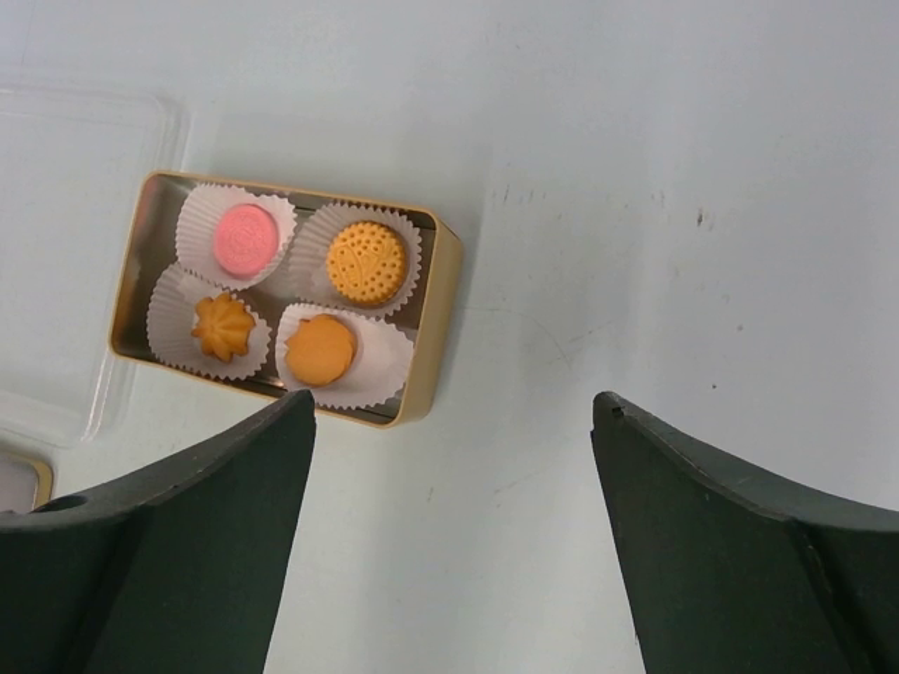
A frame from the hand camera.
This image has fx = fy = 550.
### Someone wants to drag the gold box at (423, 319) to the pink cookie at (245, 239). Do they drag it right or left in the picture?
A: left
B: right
A

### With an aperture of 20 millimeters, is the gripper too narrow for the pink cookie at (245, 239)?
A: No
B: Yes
B

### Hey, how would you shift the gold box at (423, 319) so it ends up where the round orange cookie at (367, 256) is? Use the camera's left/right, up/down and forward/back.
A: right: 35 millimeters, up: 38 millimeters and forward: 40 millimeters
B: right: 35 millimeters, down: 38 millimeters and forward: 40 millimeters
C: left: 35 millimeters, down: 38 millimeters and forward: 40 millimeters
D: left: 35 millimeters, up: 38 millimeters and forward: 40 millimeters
D

